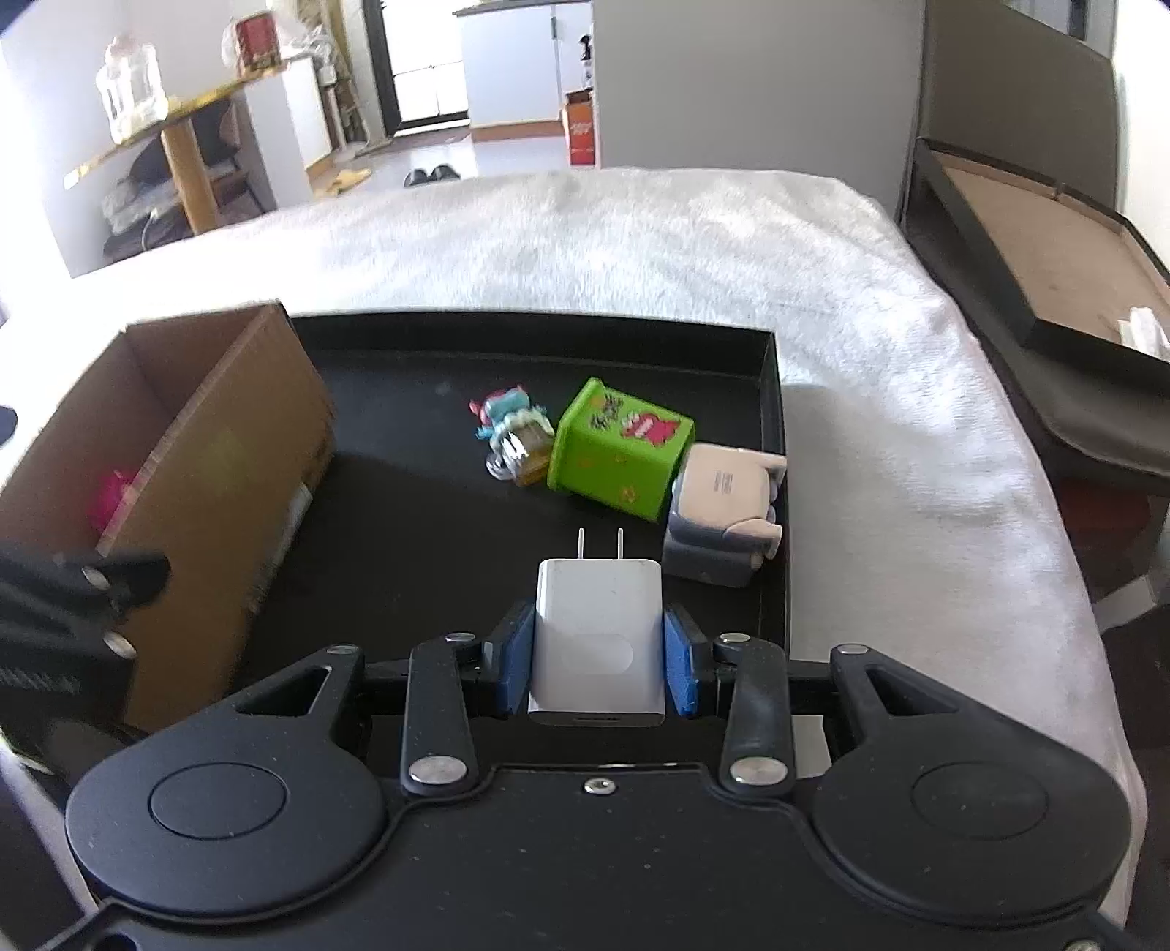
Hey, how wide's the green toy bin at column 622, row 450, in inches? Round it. ~2 inches.
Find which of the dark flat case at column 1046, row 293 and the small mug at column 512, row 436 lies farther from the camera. The dark flat case.
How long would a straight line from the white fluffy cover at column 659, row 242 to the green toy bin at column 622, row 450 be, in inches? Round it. ~12 inches.
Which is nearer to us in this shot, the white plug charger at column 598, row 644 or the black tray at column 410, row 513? The white plug charger.
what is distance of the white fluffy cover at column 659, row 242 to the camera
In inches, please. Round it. ~17 inches.
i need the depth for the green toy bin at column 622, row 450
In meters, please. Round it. ~0.21 meters.
